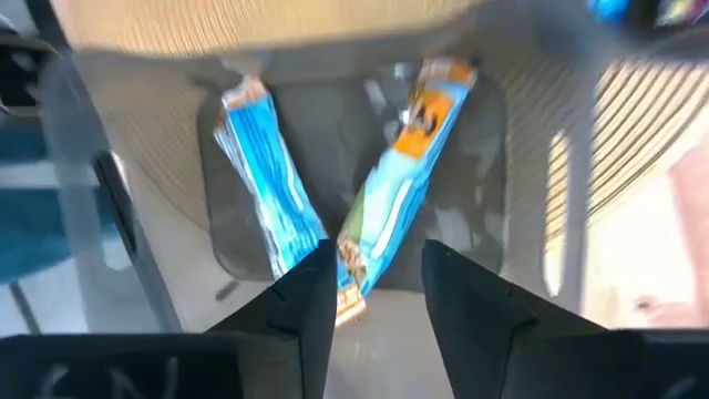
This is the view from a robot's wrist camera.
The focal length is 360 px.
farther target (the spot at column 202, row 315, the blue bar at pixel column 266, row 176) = spot at column 202, row 315
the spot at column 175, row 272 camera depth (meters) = 0.244
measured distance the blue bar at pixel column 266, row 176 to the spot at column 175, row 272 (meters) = 0.117
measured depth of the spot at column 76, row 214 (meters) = 0.156
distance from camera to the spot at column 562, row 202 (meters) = 0.177
